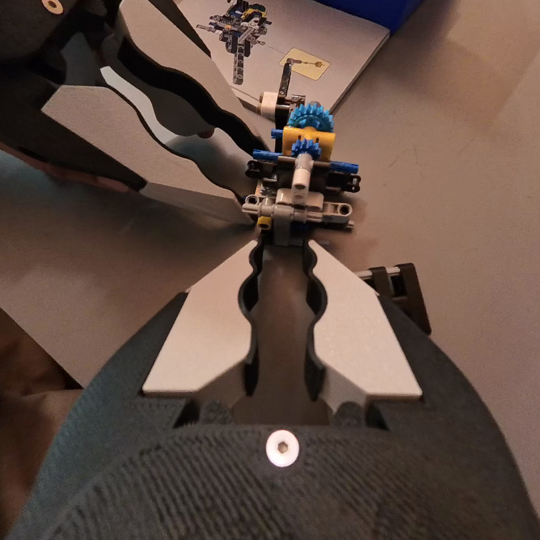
how far away is the spot at <513, 206> from the camera in this shot
Measure in m. Answer in JSON.
Answer:
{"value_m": 0.163}
farther from camera: the spot at <187, 139> or the spot at <535, 279>? Answer in JSON.
Answer:
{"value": "spot at <187, 139>"}
The spot at <269, 536> — depth, in m? Answer in JSON.
Answer:
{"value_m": 0.041}
Between the spot at <231, 36> and the spot at <198, 529>, which is further from where the shot was taken? Answer in JSON.
Answer:
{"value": "spot at <231, 36>"}
Could you estimate how far the spot at <135, 423> is from the camera, in m? Answer in JSON.
Answer:
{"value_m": 0.060}
